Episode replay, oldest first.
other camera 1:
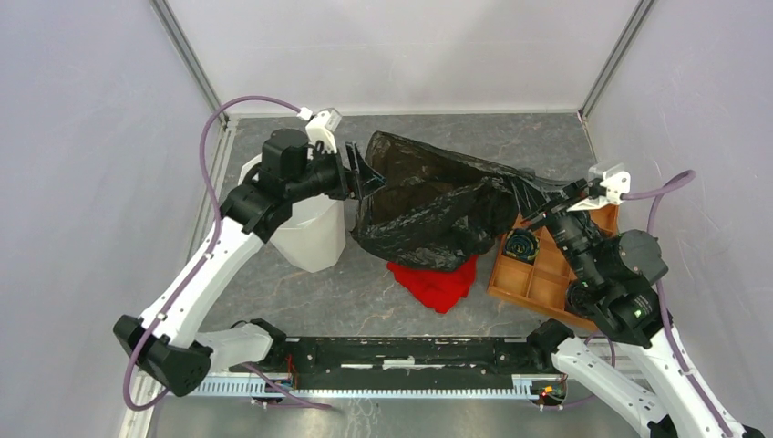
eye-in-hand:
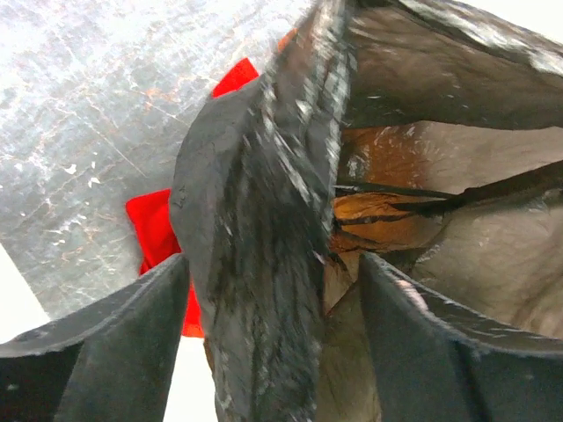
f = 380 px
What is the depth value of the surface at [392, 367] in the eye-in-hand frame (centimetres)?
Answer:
Roughly 10.1 centimetres
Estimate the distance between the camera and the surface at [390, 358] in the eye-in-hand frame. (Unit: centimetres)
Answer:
Roughly 10.4 centimetres
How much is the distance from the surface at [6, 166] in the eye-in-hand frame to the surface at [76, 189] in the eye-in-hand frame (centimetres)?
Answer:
Roughly 6.4 centimetres
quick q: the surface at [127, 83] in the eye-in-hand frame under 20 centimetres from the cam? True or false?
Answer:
False
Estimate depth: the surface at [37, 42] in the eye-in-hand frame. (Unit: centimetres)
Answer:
Roughly 39.6 centimetres
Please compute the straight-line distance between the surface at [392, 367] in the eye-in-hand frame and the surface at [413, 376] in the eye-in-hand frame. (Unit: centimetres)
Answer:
Roughly 1.5 centimetres
